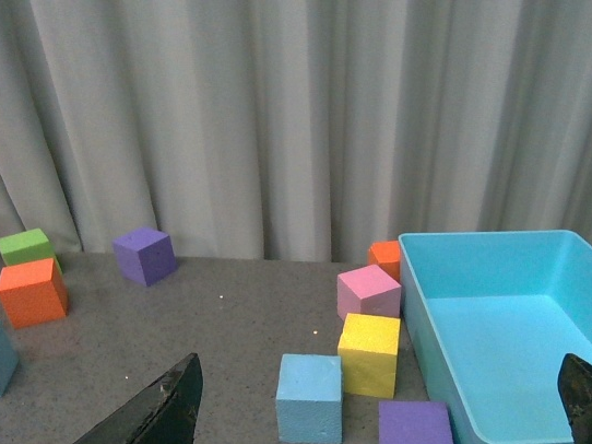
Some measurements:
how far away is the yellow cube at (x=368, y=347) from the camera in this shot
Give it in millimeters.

440 millimeters.

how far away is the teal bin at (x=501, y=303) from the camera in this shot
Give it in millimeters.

610 millimeters.

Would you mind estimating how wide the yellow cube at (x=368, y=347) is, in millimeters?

60 millimeters.

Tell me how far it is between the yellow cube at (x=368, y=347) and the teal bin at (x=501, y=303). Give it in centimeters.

26.4 centimeters.

